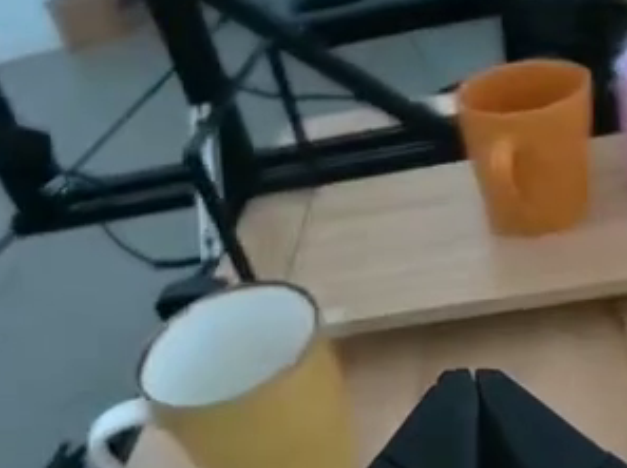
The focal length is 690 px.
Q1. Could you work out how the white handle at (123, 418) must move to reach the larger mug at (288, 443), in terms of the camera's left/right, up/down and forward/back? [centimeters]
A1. 8.0 cm right, 1.2 cm down and 0.1 cm forward

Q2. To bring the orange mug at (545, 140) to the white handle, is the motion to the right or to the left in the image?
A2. left

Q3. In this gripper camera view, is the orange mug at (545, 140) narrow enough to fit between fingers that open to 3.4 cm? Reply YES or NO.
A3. NO

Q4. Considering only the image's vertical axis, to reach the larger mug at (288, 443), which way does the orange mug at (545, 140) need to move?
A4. down

